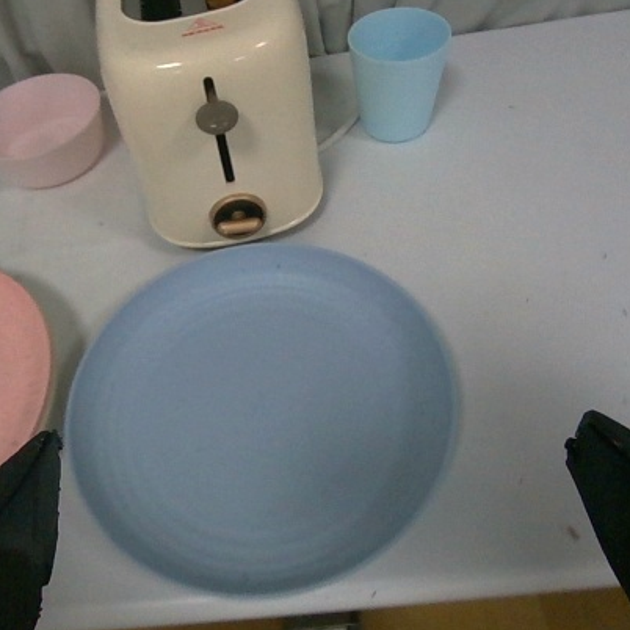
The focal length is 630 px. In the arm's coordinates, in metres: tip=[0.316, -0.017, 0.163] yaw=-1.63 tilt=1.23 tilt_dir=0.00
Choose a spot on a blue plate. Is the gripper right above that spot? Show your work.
Blue plate: at (262, 411)
Going straight down, the gripper lands: below the picture
Offset right in the picture ≈ -0.030 m
Offset up in the picture ≈ 0.141 m
Picture right, in the arm's axes = (cos(yaw), sin(yaw)) = (cos(-1.63), sin(-1.63)) = (-0.059, -0.998)
Picture up, in the arm's axes = (-sin(yaw), cos(yaw)) = (0.998, -0.059)
Move = offset right × picture right + offset up × picture up = -0.030 × (-0.059, -0.998) + 0.141 × (0.998, -0.059) = (0.142, 0.022) m
Goal = tip + move = (0.316, -0.017) + (0.142, 0.022) = (0.458, 0.005) m
Distance to move = √(0.142² + 0.022²) = 0.144 m
Lined up (within 0.02 m)? 0.144 ≥ 0.02, so no
